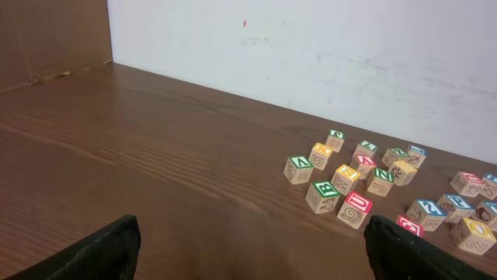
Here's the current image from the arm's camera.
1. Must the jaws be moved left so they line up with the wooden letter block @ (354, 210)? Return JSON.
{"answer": false}
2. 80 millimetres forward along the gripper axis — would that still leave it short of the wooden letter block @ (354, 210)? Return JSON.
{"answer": true}
